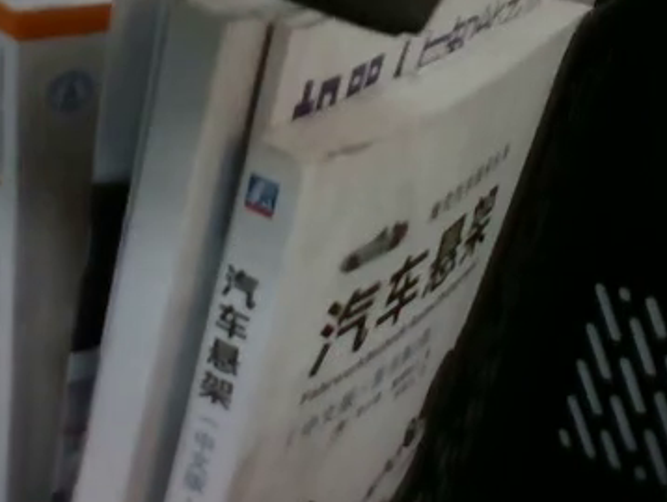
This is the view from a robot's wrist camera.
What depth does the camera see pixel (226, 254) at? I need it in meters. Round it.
about 0.23m
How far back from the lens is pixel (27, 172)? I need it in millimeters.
about 306mm
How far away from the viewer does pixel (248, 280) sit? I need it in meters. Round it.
about 0.23m
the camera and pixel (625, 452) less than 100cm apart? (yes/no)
yes
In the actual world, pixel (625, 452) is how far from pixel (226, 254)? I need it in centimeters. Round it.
about 32cm
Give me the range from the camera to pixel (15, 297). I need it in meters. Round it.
about 0.32m
